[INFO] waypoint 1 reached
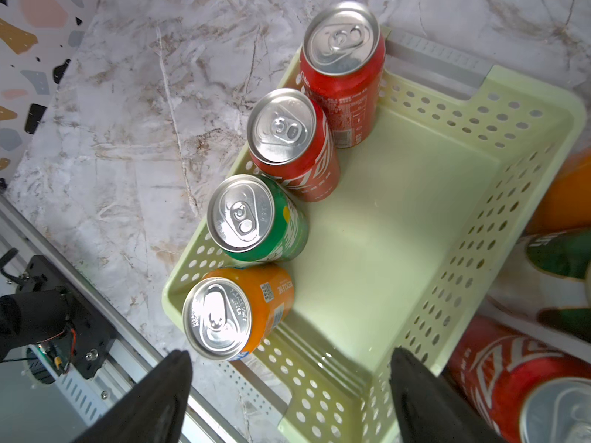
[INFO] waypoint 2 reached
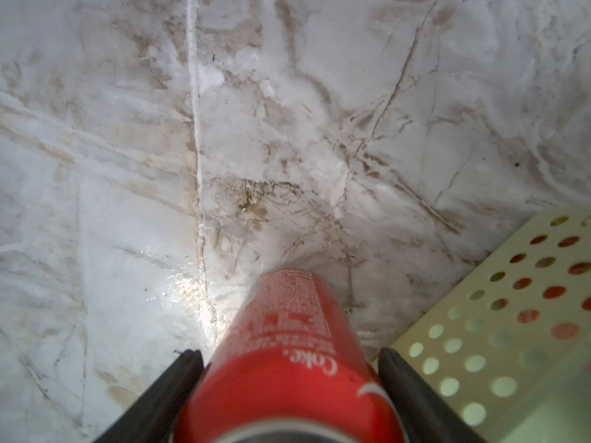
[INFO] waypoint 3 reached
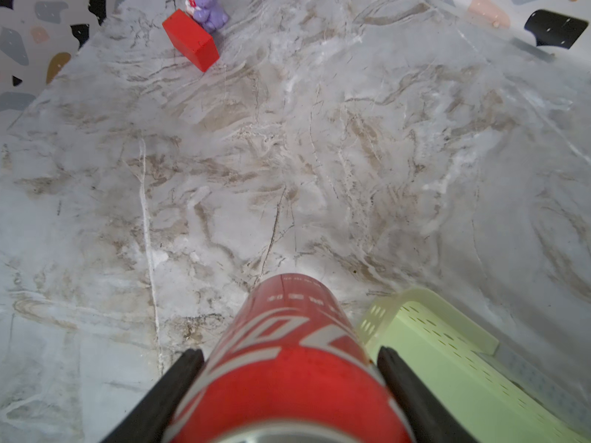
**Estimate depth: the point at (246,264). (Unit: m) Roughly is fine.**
The camera is 0.26 m from the point at (246,264).

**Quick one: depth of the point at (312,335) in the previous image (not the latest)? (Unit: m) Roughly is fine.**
I'd estimate 0.08 m.

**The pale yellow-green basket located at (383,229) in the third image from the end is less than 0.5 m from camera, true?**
yes

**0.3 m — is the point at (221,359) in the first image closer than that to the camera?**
yes

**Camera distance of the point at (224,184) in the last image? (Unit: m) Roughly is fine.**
Close to 0.28 m.

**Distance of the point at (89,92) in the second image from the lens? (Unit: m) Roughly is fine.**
About 0.16 m from the camera.

